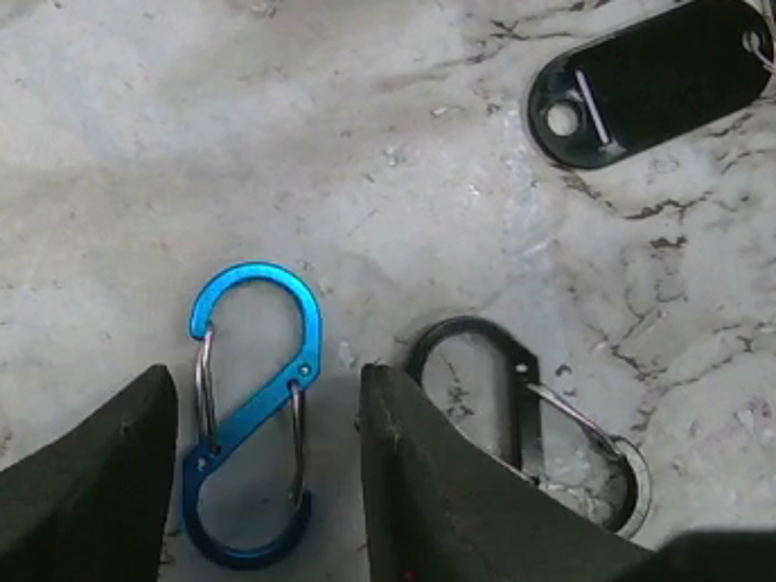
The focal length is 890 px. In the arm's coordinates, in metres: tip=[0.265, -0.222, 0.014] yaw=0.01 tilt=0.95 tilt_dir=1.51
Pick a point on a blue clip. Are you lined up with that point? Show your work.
Blue clip: pixel (215, 445)
Going straight down, the gripper lands at: (266, 384)
Offset right in the picture ≈ -0.009 m
Offset up in the picture ≈ -0.011 m
Picture right, in the arm's axes = (cos(yaw), sin(yaw)) = (cos(0.01), sin(0.01)) = (1.000, 0.010)
Picture up, in the arm's axes = (-sin(yaw), cos(yaw)) = (-0.010, 1.000)
Move = offset right * picture right + offset up * picture up = -0.009 * (1.000, 0.010) + (-0.011) * (-0.010, 1.000) = (-0.009, -0.011) m
Goal = tip + move = (0.265, -0.222) + (-0.009, -0.011) = (0.256, -0.233) m
Distance to move = sqrt((-0.009)^2 + (-0.011)^2) = 0.014 m
Lined up (within 0.02 m)? 0.014 < 0.02, so yes
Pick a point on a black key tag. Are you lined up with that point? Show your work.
Black key tag: pixel (680, 71)
Going straight down, the gripper lands at: (266, 384)
Offset right in the picture ≈ 0.076 m
Offset up in the picture ≈ 0.055 m
Picture right, in the arm's axes = (cos(yaw), sin(yaw)) = (cos(0.01), sin(0.01)) = (1.000, 0.010)
Picture up, in the arm's axes = (-sin(yaw), cos(yaw)) = (-0.010, 1.000)
Move = offset right * picture right + offset up * picture up = 0.076 * (1.000, 0.010) + 0.055 * (-0.010, 1.000) = (0.075, 0.056) m
Goal = tip + move = (0.265, -0.222) + (0.075, 0.056) = (0.340, -0.166) m
Distance to move = sqrt(0.075^2 + 0.056^2) = 0.094 m
Lined up (within 0.02 m)? 0.094 >= 0.02, so no
